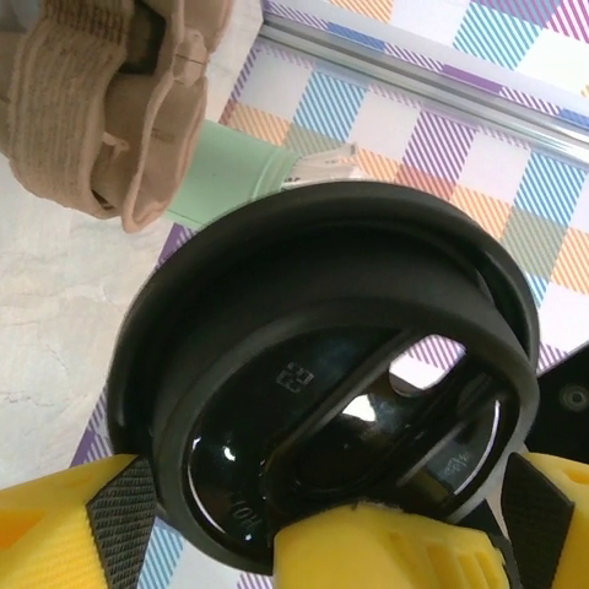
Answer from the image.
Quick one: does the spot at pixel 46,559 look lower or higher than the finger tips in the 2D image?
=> Lower
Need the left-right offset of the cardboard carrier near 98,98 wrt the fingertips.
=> 11.3 cm to the left
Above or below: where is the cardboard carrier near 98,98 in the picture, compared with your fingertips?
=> Above
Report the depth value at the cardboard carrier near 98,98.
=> 24.0 cm
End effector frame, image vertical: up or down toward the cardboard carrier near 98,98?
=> Up
